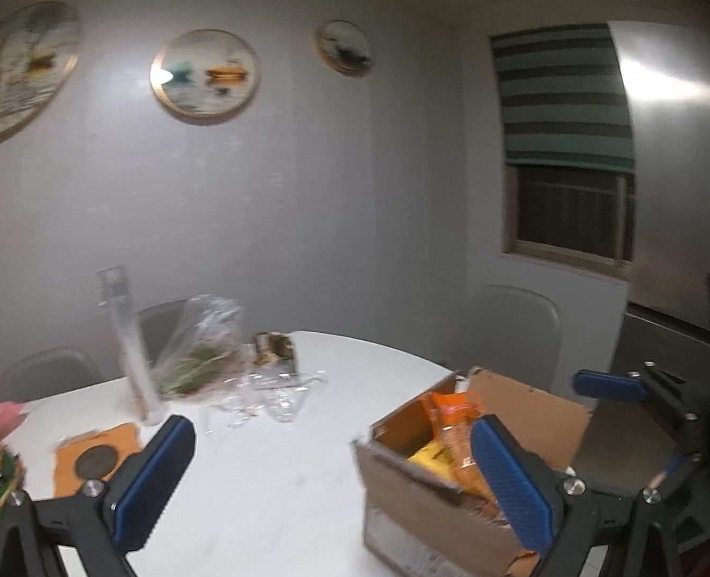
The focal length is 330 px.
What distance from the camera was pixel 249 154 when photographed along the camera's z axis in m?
1.11

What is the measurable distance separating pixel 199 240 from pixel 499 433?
1.17 meters

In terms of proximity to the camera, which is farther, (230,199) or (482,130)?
(482,130)

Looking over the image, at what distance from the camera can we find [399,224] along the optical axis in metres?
1.63

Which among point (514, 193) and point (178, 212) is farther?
point (514, 193)

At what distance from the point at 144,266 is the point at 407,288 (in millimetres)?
1288

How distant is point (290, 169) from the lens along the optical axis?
4.030 ft

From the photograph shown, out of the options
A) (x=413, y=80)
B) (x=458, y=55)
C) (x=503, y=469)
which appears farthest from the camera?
(x=458, y=55)

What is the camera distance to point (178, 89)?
34.15 inches

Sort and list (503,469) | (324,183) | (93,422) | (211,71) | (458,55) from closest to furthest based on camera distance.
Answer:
(503,469) → (93,422) → (211,71) → (324,183) → (458,55)

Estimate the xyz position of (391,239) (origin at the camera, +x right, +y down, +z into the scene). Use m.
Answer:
(0.183, -0.247, 1.617)

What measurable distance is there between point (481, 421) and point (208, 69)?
4.271 feet

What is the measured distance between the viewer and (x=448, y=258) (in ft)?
6.33

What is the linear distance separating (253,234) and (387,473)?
112.0 centimetres

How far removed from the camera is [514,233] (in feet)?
5.98

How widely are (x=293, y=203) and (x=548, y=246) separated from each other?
143.0 centimetres

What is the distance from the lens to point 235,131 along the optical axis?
1.06 meters

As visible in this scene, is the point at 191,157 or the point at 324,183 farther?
the point at 324,183

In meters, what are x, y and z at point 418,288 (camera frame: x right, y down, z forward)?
(0.357, -0.002, 1.811)

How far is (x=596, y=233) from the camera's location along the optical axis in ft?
4.66

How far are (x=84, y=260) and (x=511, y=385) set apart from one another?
1199 mm

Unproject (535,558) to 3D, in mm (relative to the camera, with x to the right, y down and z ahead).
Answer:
(145, 198, 156)

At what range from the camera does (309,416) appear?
20.87 inches
